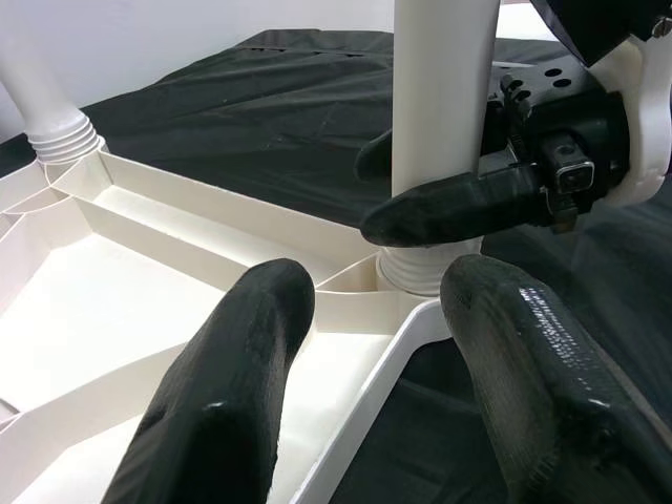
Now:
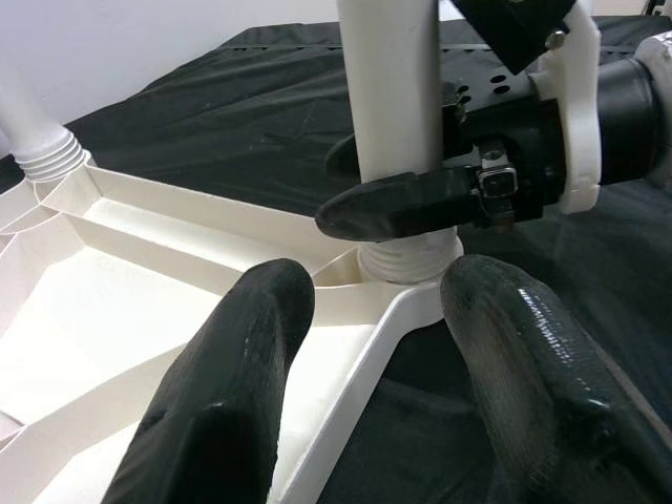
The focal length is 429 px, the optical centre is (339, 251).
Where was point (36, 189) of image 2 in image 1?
[47, 171]
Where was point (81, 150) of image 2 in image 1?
[95, 135]
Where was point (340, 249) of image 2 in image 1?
[359, 248]
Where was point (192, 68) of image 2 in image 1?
[209, 65]
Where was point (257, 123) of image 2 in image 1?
[274, 121]
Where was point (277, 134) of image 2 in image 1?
[294, 134]
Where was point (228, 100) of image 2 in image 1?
[245, 97]
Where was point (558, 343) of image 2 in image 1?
on the gripper
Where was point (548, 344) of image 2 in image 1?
on the gripper
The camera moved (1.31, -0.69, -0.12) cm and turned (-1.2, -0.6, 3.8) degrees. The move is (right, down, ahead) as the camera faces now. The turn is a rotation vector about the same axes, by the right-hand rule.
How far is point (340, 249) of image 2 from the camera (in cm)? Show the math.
Same point in image 1: (359, 248)
Lens distortion: small
Without the rotation = (359, 248) rotated by (1.2, 0.6, -3.8) degrees = (363, 238)
Disparity in x = 363 - 340 = 23 px
Pixels from centre = 363 - 339 = 24 px
Depth = (focal length · move right - pixels from centre · move ahead) / disparity = (429 · 1.31 - 24 · (-0.12)) / 23 = (561.99 - (-2.88)) / 23 = 564.87 / 23 = 24.6 cm
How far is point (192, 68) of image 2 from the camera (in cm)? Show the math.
Same point in image 1: (209, 65)
Lens distortion: small
Without the rotation = (209, 65) rotated by (1.2, 0.6, -3.8) degrees = (200, 64)
Disparity in x = 200 - 192 = 8 px, too small to triangulate
Depth by eye ≈ 65.1 cm
